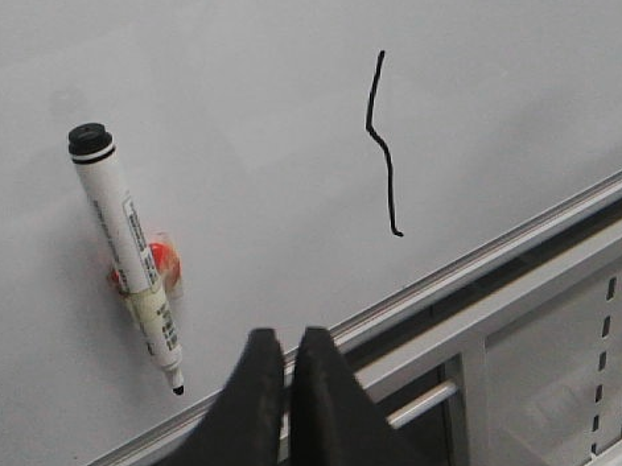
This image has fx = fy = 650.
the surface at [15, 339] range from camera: 0.263 m
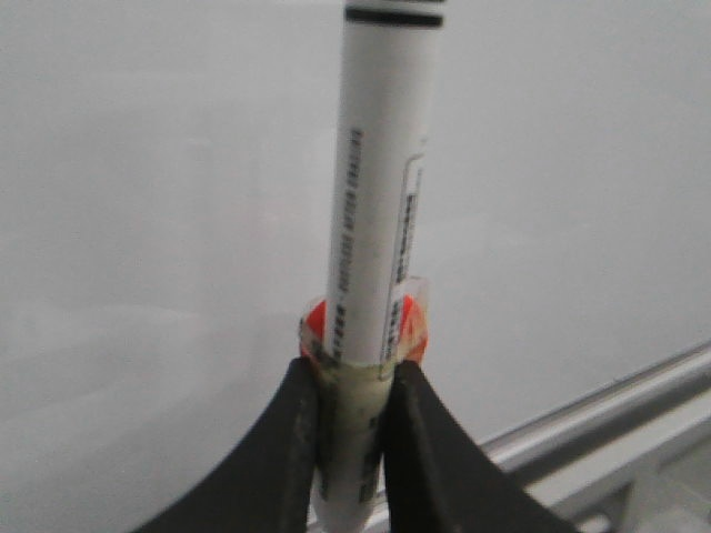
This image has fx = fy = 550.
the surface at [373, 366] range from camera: 0.096 m
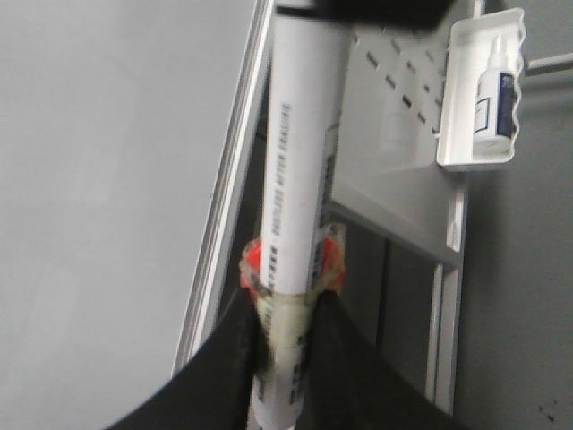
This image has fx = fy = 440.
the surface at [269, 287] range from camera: 0.098 m
